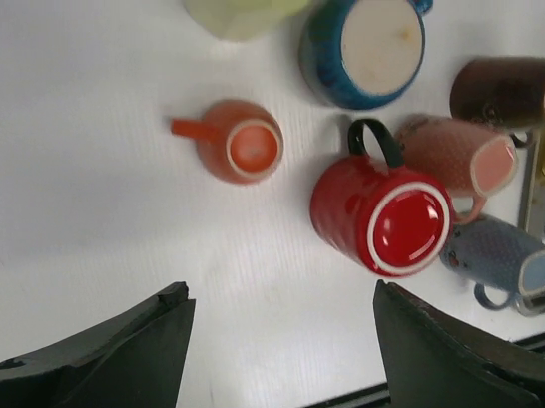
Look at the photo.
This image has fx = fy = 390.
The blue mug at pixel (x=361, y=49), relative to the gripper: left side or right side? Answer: right
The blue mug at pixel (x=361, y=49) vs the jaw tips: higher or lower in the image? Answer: higher
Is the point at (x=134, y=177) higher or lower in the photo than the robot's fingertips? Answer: higher
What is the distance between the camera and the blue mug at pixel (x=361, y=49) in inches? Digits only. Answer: 10.0
